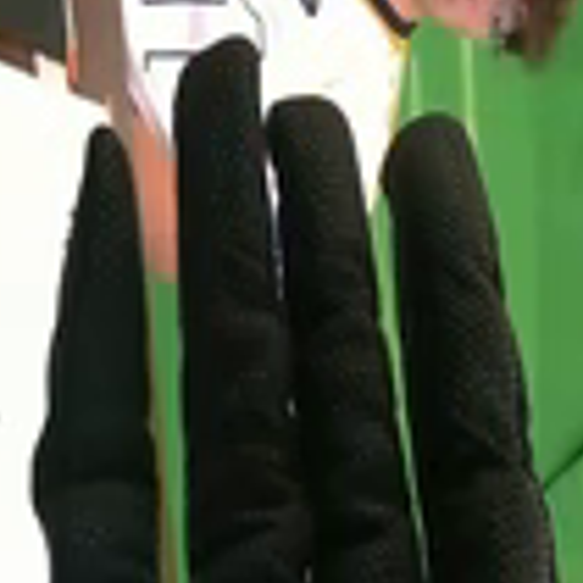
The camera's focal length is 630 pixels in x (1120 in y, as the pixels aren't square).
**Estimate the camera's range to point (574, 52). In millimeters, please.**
Around 1469 millimeters.

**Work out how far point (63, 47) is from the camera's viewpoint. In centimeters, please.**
That's 37 centimeters.

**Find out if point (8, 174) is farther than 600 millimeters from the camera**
No

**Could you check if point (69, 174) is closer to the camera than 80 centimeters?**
Yes

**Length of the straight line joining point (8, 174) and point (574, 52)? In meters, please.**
Just about 1.44 meters.

